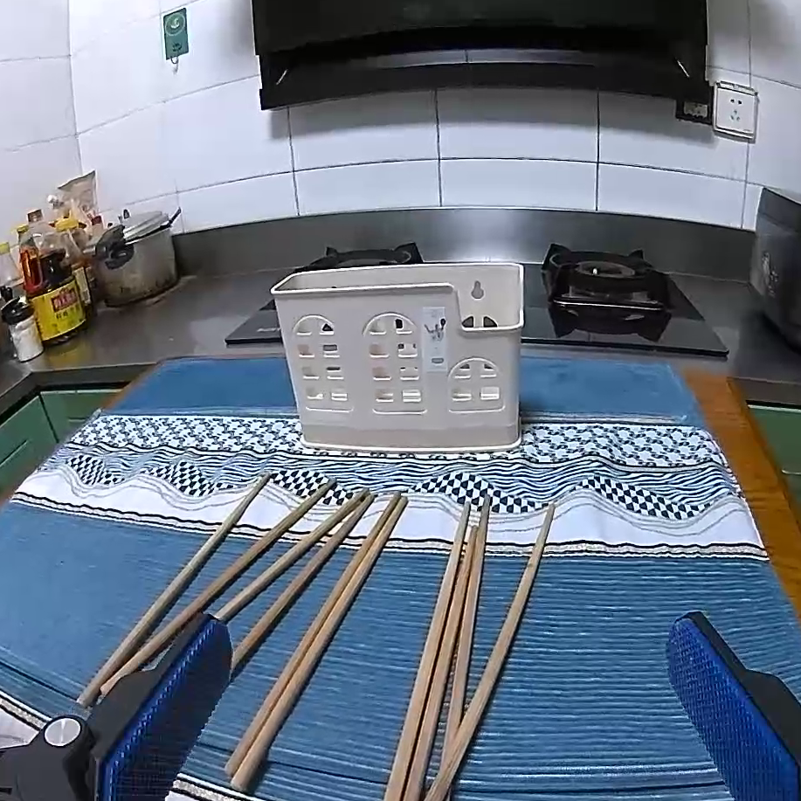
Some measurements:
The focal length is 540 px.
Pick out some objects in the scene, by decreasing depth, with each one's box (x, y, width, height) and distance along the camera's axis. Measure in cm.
- metal pot: [93, 210, 88, 96]; 98.7 cm
- black gas stove: [225, 244, 503, 113]; 81.8 cm
- white plastic basket: [272, 263, 251, 188]; 40.2 cm
- wooden chopstick: [228, 494, 179, 298]; 22.8 cm

